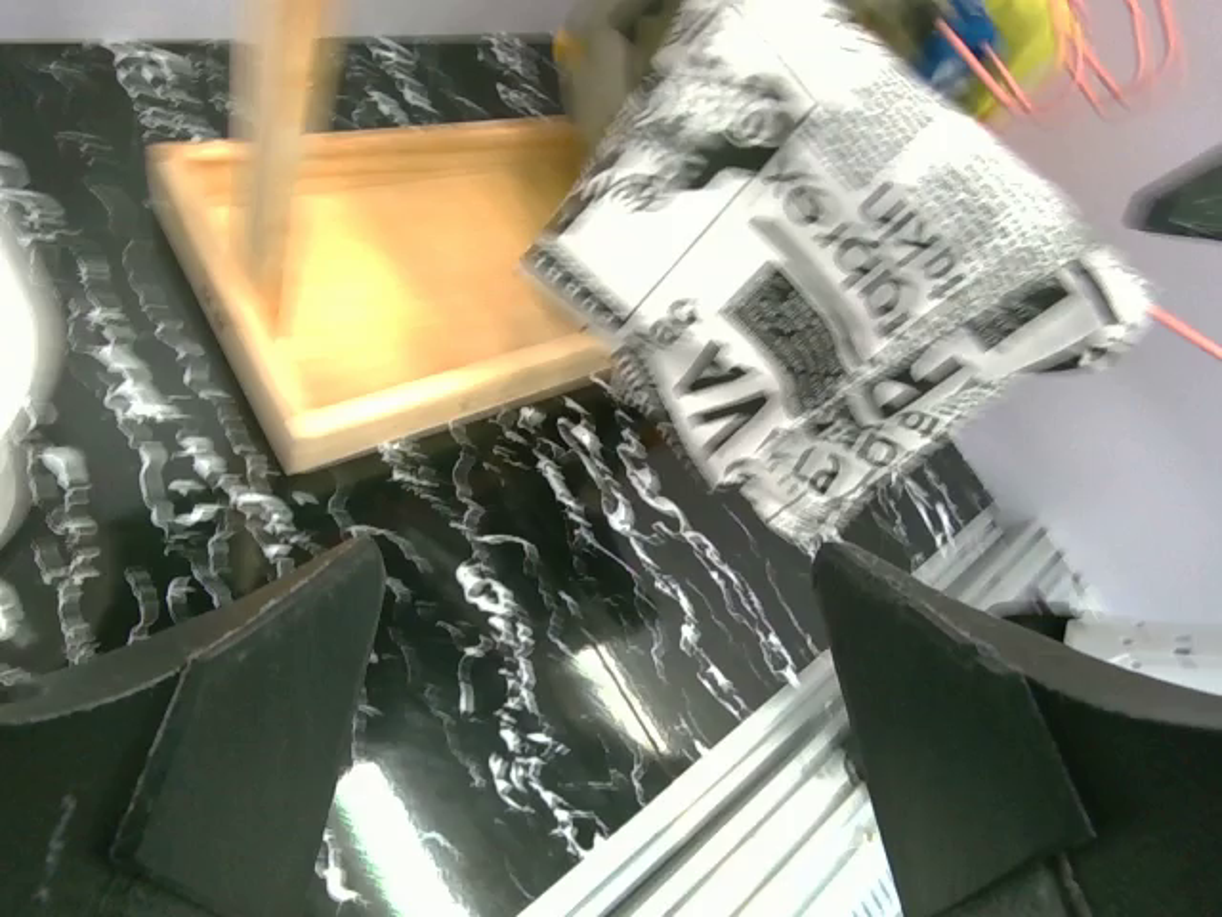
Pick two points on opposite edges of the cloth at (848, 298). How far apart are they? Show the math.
Real span ≈ 21.3 cm
Opposite edges: (646, 81), (962, 421)
Span in the image = √((962 − 646)² + (421 − 81)²) = 464 px
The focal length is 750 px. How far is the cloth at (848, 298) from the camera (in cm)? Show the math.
Distance = focal length × real span / span in the image = 750 × 21.3 / 464 = 34.4 cm
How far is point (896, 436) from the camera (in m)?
0.353
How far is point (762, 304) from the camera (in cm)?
35.8
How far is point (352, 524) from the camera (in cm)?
49.4
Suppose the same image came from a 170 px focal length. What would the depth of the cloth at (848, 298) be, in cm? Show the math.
Distance = focal length × real span / span in the image = 170 × 21.3 / 464 = 7.8 cm
